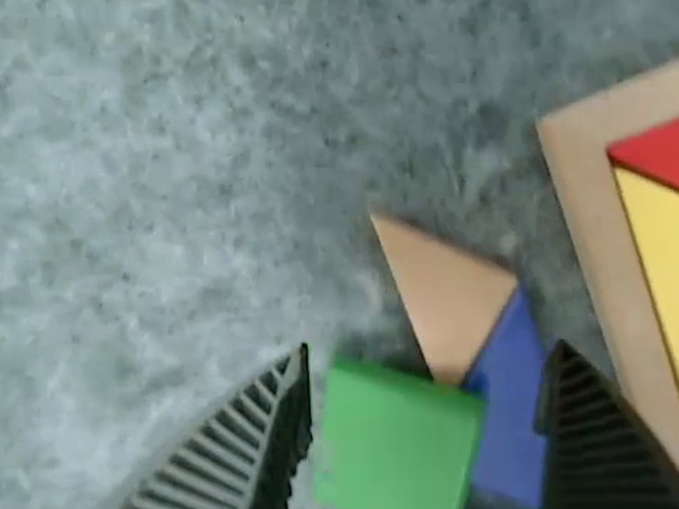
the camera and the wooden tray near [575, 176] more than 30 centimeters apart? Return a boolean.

False

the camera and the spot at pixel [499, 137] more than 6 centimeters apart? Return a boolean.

True

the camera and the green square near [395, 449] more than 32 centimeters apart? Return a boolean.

False

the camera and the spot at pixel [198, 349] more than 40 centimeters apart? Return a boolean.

False

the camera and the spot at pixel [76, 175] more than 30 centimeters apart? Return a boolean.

False

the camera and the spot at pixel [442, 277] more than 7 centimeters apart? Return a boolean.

True

